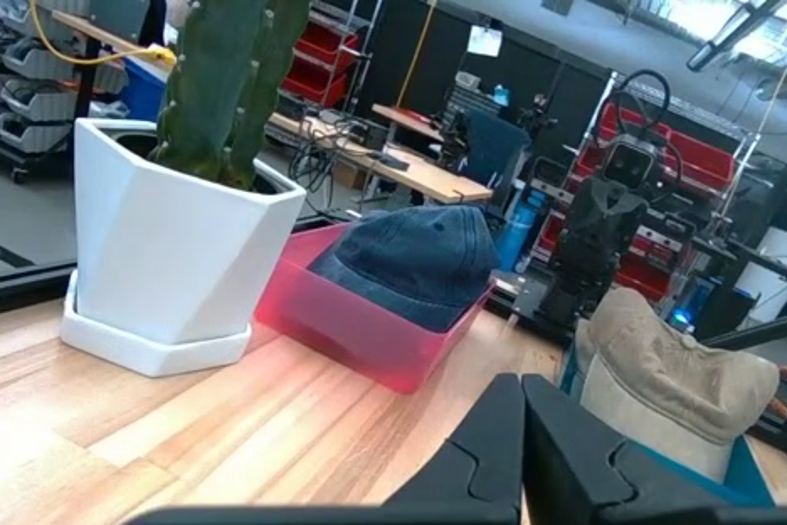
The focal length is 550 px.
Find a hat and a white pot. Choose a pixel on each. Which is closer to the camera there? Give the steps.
Hat: at (412, 258), depth ≈ 52.4 cm
White pot: at (182, 236), depth ≈ 34.2 cm
Compare the depths: 34.2 < 52.4
Closer to the camera: white pot
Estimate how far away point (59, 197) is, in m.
2.615
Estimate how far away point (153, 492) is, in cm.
29.2
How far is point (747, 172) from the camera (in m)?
4.593
